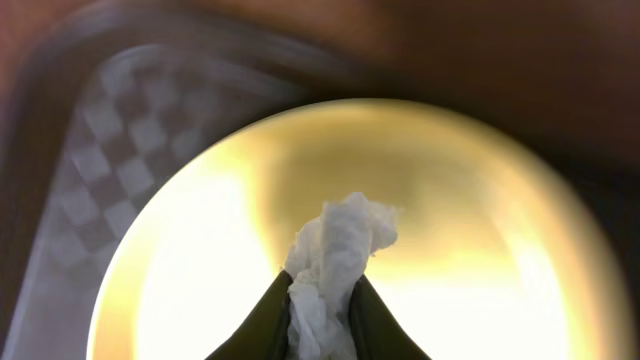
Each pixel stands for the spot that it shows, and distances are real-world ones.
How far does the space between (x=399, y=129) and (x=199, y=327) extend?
10.5 centimetres

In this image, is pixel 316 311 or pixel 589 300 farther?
pixel 589 300

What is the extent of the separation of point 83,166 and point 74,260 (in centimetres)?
3.8

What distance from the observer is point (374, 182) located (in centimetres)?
12.0

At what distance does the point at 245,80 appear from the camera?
0.416ft

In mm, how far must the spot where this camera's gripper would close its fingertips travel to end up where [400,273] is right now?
43

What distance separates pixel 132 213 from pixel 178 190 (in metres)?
0.028

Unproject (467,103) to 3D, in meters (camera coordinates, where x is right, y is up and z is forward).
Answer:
(0.062, 0.031, 0.133)

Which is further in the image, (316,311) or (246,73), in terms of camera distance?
(246,73)

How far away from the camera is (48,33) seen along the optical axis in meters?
0.123

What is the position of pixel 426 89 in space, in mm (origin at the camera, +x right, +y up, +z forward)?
(45, 36, 132)

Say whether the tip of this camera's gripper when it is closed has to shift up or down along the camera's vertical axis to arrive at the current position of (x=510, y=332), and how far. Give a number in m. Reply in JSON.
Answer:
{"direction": "down", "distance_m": 0.027}

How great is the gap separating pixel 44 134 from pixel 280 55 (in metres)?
0.096

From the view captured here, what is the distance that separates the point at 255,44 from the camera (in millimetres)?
126

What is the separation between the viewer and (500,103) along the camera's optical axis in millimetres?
134

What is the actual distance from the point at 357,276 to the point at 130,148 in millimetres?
100

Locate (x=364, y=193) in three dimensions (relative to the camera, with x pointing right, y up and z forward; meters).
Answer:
(0.018, -0.006, 0.120)

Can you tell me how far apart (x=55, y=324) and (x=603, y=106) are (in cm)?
24.3

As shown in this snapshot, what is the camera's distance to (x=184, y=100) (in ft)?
0.414

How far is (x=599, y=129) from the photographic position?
136 mm

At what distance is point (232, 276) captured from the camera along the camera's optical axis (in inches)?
4.80

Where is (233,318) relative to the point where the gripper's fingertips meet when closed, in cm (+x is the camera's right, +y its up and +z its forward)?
(-3.1, -1.8, 2.8)

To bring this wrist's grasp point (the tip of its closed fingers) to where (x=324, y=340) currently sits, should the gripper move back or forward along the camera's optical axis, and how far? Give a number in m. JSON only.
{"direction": "back", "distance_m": 0.018}

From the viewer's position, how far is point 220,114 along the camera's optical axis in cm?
12.7
